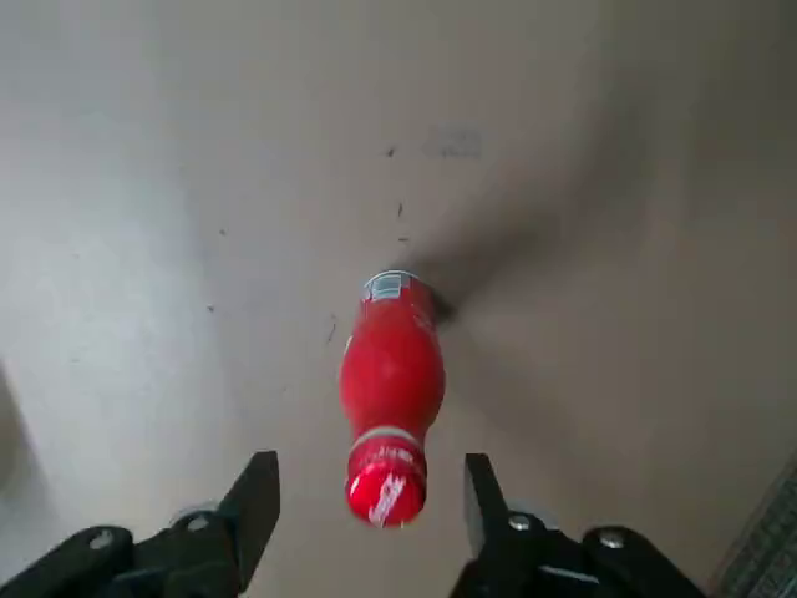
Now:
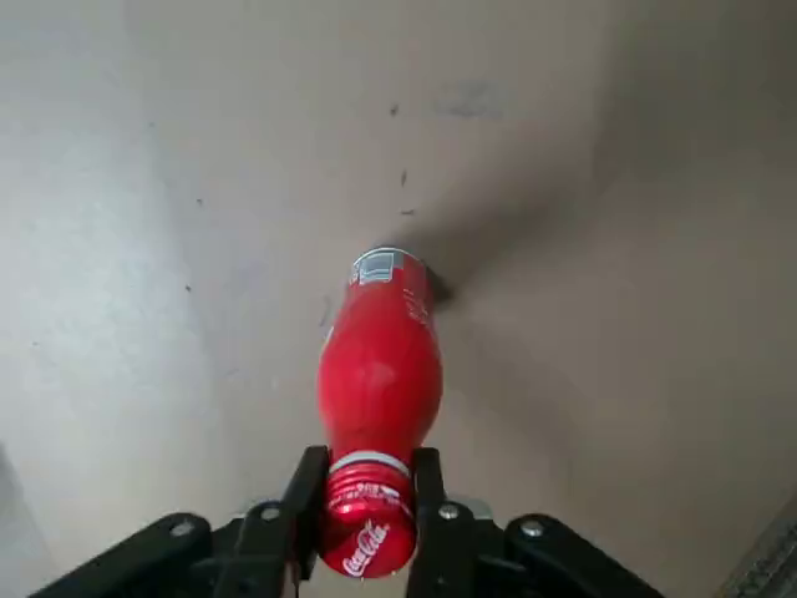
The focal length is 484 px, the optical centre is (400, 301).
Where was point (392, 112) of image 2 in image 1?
[389, 155]
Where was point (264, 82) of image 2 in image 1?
[280, 130]
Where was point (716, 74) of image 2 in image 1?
[671, 117]
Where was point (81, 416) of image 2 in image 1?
[112, 427]
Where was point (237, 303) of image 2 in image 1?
[254, 322]
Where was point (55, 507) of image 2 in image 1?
[85, 514]
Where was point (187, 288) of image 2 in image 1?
[210, 308]
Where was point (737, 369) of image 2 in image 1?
[710, 377]
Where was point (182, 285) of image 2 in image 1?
[206, 306]
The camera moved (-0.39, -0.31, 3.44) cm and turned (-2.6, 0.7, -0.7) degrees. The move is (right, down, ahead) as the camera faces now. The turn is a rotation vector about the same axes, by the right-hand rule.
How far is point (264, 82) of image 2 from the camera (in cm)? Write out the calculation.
Same point in image 1: (280, 130)
Lens distortion: small
Without the rotation = (280, 130) rotated by (2.6, -0.7, 0.7) degrees = (274, 103)
Parallax in y = 103 - 82 = 21 px
Pixels from centre = 103 - 301 = -198 px
Depth = (focal length · move down - pixels from centre · move ahead) / parallax = (484 · (-0.31) - (-198) · 3.44) / 21 = (-150.04 - (-681.12)) / 21 = 531.08 / 21 = 25.3 cm
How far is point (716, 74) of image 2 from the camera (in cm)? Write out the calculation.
Same point in image 1: (671, 117)
Lens distortion: small
Without the rotation = (671, 117) rotated by (2.6, -0.7, 0.7) degrees = (671, 96)
Parallax in x = 671 - 716 = -45 px
Pixels from centre = 671 - 400 = 271 px
Depth = (focal length · move right - pixels from centre · move ahead) / parallax = (484 · (-0.39) - 271 · 3.44) / (-45) = (-188.76 - 932.24) / (-45) = -1121 / (-45) = 24.9 cm
